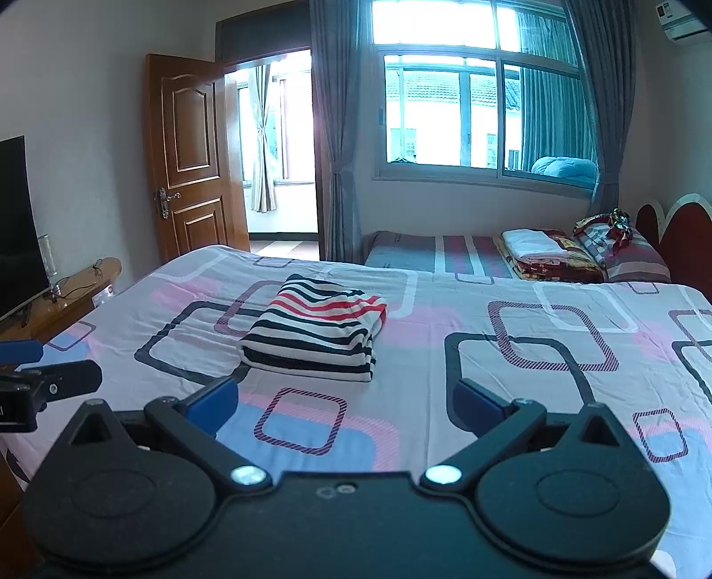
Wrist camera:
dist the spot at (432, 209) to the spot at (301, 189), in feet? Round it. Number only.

7

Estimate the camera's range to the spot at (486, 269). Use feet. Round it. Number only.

6

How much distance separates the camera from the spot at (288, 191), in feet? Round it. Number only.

13

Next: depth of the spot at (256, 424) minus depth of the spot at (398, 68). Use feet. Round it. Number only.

-5

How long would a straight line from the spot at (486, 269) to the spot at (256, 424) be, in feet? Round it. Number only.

5

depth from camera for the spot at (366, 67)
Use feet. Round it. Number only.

6

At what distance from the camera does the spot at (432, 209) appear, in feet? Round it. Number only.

7

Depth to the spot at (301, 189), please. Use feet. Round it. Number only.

12

